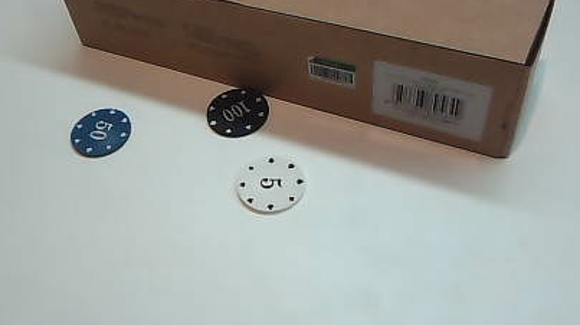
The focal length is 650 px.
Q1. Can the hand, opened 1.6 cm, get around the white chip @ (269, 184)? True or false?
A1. false

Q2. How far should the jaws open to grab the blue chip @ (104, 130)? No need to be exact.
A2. The blue chip @ (104, 130): about 4 cm.

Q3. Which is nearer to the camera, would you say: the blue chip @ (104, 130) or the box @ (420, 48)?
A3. The box is closer.

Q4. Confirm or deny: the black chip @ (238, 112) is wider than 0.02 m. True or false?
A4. true

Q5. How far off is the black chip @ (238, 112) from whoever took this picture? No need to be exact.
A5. 40 cm or so.

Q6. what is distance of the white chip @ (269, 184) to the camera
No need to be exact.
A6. I'd say 37 cm.

